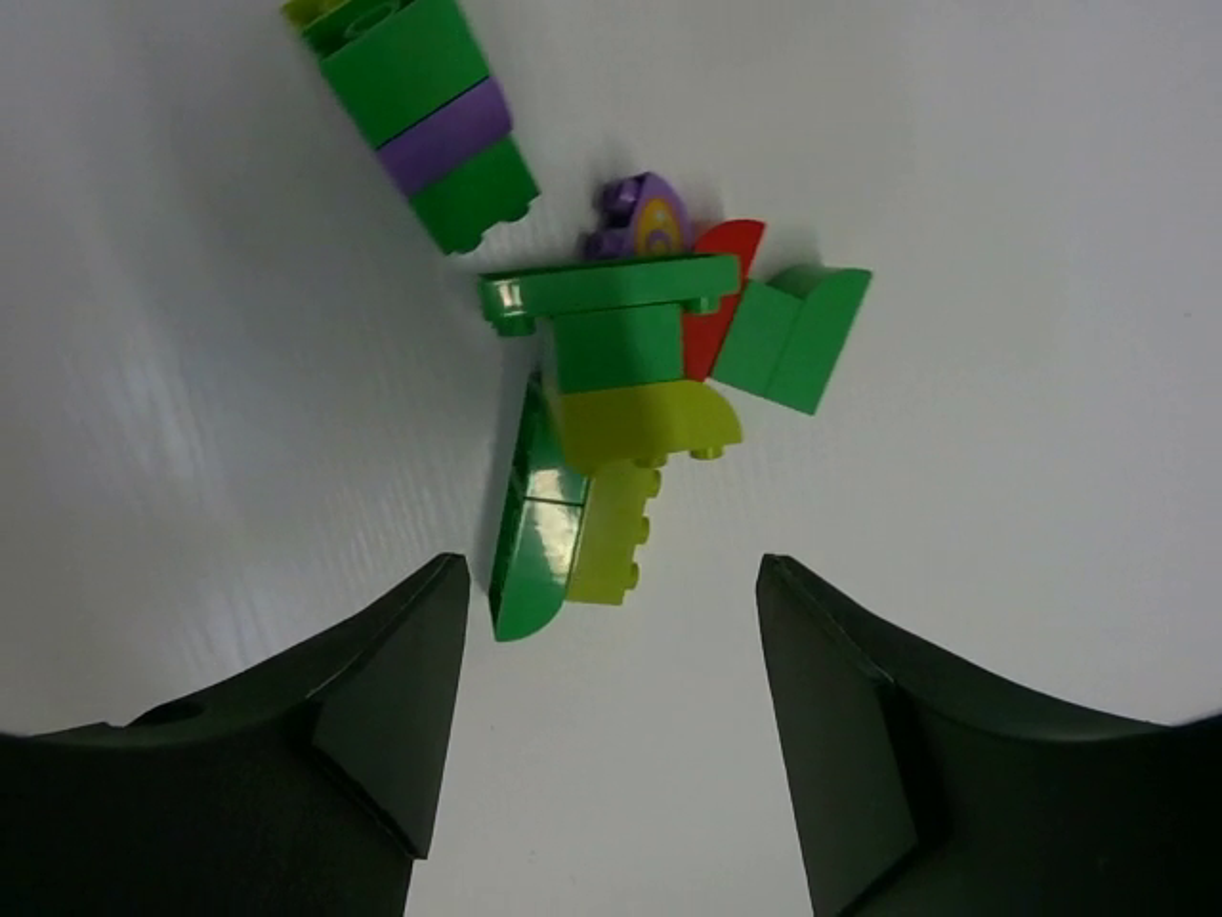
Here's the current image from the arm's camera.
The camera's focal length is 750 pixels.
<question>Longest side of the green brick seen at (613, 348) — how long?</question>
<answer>3.2 centimeters</answer>
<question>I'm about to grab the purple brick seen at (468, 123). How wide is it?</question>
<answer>1.3 centimeters</answer>
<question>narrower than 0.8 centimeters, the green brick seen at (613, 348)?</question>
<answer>No</answer>
